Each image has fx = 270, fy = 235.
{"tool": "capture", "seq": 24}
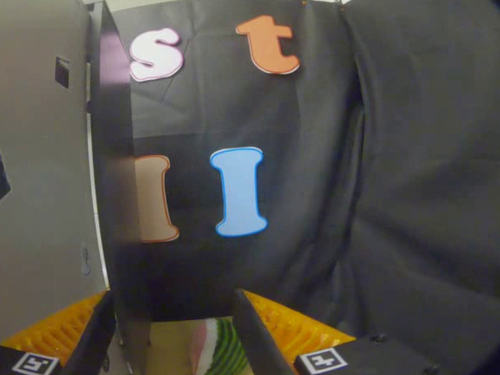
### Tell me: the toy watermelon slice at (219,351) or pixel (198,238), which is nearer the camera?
The toy watermelon slice at (219,351) is nearer.

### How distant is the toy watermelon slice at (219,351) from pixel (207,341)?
The distance is about 46 mm.

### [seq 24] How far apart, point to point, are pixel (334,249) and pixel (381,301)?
Best guess: 255 mm.

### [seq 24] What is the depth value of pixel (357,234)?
That's 788 mm.

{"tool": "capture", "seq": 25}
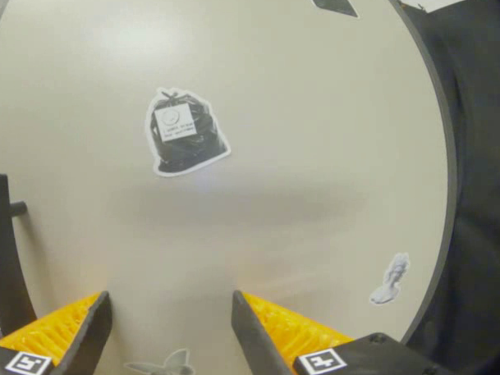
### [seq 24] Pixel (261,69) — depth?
Somewhere near 718 mm.

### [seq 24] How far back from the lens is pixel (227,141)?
It's about 738 mm away.

